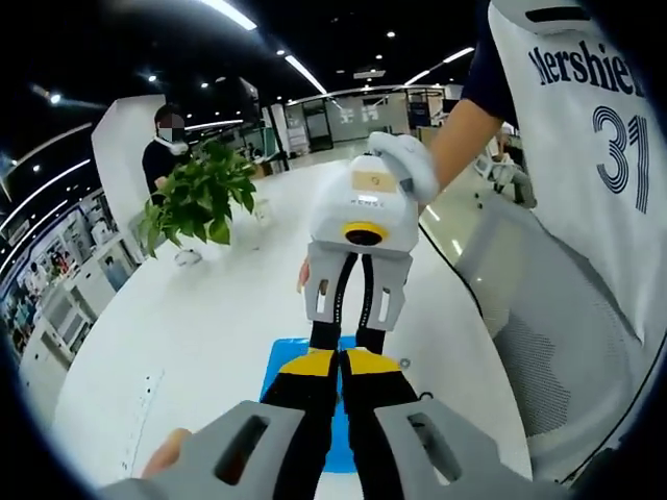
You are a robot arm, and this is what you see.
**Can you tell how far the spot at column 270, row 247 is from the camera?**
I'd say 60.5 cm.

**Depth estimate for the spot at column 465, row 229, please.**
Its depth is about 190.9 cm.

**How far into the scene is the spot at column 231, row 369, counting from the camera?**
Its depth is about 28.8 cm.

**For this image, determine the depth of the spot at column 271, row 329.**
35.3 cm or so.

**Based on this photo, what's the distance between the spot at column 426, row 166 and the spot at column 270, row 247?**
Looks like 54.2 cm.

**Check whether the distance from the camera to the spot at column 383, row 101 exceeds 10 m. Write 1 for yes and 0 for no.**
0

